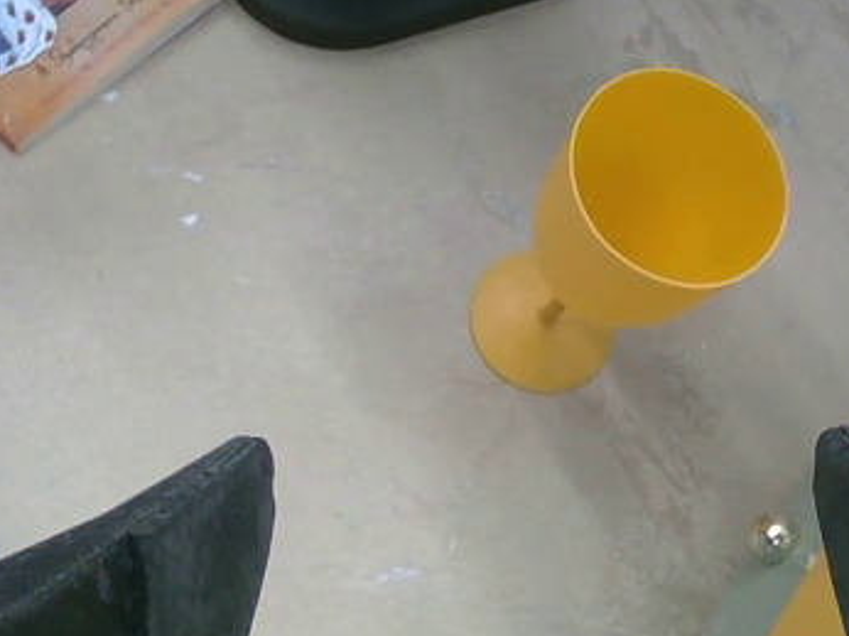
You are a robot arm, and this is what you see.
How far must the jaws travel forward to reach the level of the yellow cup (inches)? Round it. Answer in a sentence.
I'd say 8 inches.
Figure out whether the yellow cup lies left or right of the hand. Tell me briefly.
Right, no doubt.
